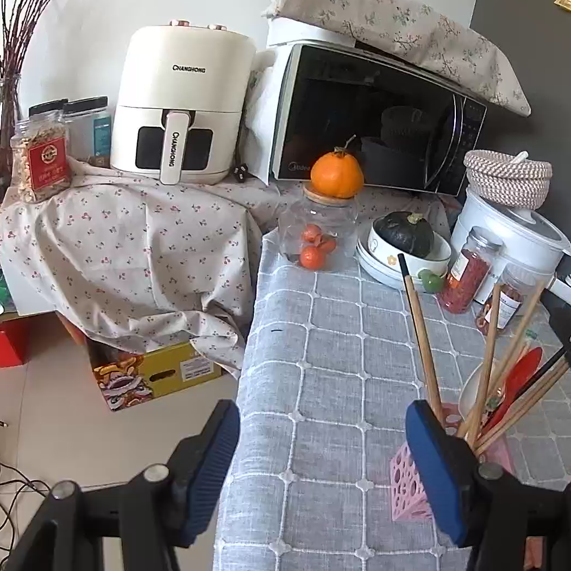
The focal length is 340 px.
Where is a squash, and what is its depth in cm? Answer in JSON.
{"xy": [407, 232], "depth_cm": 51.7}
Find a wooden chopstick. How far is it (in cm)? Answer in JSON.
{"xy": [416, 311], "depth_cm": 19.5}
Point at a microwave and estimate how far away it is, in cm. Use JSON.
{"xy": [410, 126], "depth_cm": 54.2}
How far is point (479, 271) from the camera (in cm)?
48.5
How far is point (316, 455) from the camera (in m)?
0.304
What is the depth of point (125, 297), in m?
0.510
